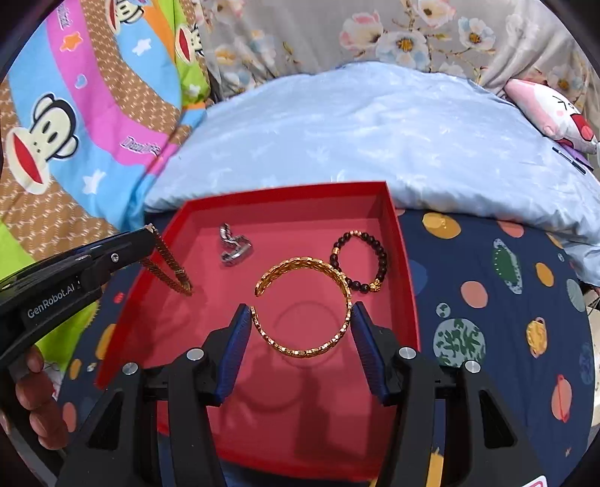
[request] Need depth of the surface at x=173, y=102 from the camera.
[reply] 464 mm.
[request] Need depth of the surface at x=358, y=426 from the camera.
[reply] 123 mm.
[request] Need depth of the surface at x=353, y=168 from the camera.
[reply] 264 mm.
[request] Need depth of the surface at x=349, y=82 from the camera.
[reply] 630 mm.
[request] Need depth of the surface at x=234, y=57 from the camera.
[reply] 710 mm.
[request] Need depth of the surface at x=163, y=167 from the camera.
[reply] 386 mm.
